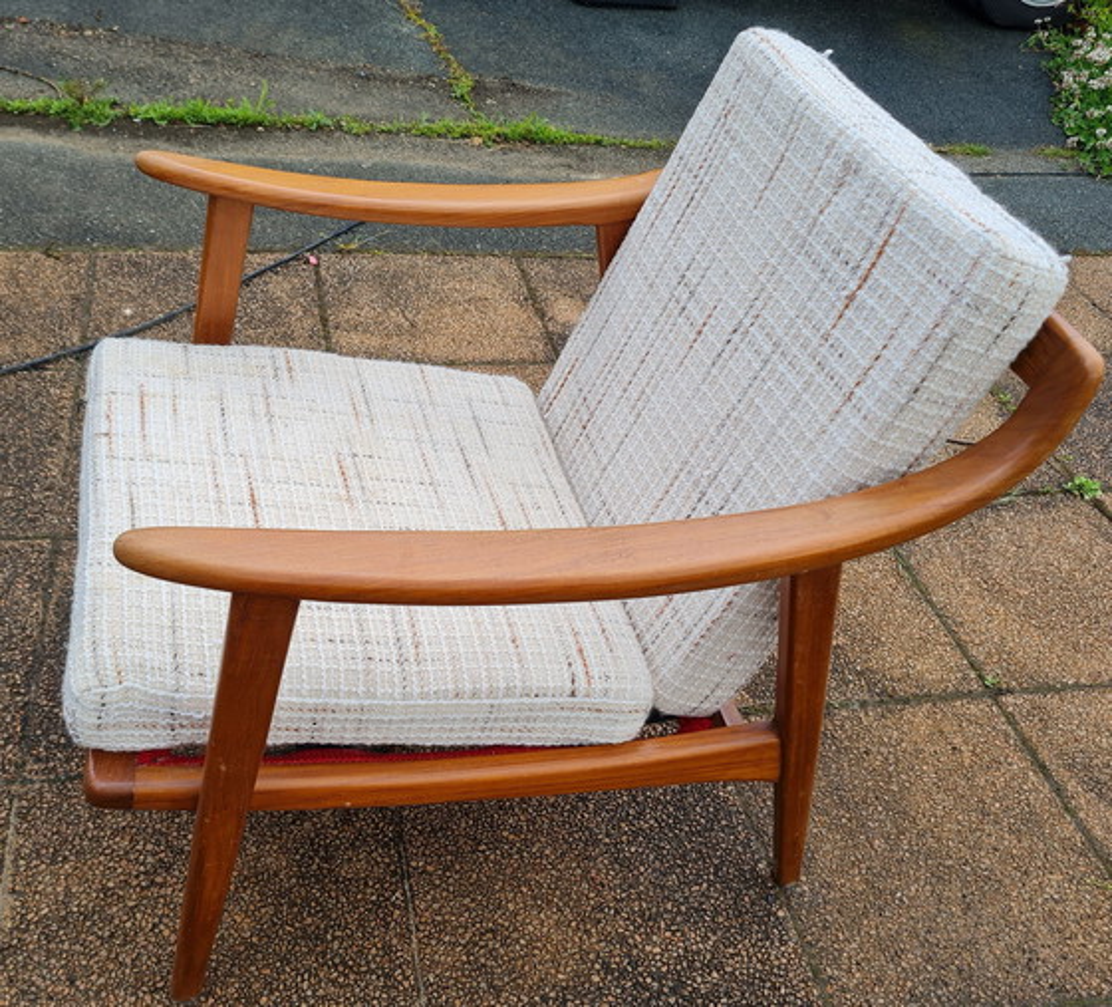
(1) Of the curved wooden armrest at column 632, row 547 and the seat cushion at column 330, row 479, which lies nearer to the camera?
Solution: the curved wooden armrest
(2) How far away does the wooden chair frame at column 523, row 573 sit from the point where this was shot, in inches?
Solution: 53.8 in
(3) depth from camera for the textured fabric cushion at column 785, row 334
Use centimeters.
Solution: 159.8 cm
